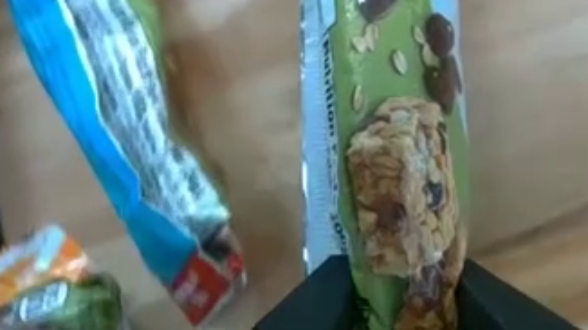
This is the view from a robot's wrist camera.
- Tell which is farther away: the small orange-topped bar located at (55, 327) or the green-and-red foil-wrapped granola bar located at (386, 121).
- the small orange-topped bar
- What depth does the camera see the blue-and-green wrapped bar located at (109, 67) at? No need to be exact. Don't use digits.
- fourteen centimetres
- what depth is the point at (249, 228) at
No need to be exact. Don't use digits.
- fourteen centimetres
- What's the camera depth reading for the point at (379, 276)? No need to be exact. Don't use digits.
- nine centimetres
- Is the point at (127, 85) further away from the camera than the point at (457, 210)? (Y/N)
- Y
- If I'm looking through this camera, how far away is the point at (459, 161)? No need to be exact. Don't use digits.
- ten centimetres
